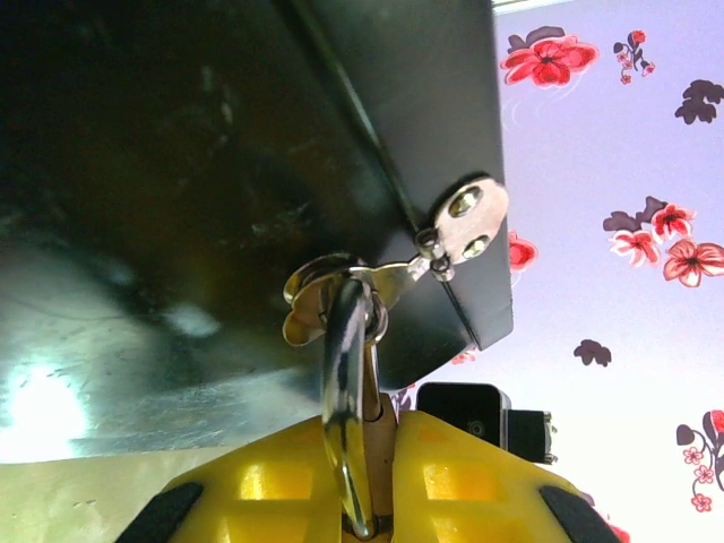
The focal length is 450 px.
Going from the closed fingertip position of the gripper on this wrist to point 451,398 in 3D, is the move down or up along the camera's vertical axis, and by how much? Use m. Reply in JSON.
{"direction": "down", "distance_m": 0.032}

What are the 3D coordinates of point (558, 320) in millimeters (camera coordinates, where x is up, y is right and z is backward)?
(-64, 254, -573)

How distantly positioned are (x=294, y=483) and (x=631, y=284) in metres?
0.59

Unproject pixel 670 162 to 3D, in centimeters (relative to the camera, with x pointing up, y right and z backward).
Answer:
(13.6, 38.5, -55.0)

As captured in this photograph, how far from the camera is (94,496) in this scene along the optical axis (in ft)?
0.61

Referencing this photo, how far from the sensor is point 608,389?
1.798ft

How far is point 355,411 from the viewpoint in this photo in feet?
0.19

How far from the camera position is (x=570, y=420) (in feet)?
1.83

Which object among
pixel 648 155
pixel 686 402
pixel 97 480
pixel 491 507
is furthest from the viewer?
pixel 648 155

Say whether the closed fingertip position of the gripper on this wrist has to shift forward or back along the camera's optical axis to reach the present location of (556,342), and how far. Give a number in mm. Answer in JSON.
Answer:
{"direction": "forward", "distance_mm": 477}

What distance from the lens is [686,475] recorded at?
515mm

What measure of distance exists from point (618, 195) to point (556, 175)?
0.261 ft

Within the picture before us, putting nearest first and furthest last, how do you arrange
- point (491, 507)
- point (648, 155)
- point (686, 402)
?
point (491, 507)
point (686, 402)
point (648, 155)

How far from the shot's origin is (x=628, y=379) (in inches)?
21.37

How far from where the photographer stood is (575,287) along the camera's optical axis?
1.874 ft

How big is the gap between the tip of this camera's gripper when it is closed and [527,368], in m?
0.54

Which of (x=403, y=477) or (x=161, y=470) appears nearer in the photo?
(x=403, y=477)

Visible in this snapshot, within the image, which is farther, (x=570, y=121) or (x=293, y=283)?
(x=570, y=121)

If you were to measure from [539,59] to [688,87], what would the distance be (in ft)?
0.61

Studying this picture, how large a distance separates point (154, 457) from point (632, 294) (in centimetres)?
55.5

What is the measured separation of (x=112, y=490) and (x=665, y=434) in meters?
0.58

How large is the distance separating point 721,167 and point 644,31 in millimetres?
203

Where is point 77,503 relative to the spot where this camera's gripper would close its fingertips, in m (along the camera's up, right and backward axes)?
(-0.065, -0.117, -0.084)

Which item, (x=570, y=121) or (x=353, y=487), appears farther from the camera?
(x=570, y=121)

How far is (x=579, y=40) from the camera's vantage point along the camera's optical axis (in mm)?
596

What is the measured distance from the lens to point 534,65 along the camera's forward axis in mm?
612

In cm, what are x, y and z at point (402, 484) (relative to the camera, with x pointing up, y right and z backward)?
(-3.2, 0.6, -6.6)
